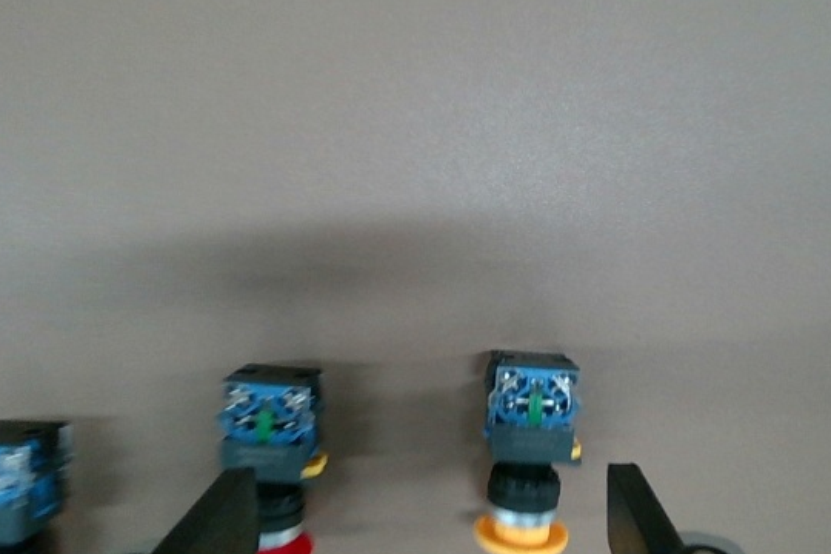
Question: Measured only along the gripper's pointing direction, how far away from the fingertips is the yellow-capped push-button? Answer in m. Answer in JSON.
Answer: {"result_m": 0.061}

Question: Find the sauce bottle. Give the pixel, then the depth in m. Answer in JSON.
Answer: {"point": null, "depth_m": null}

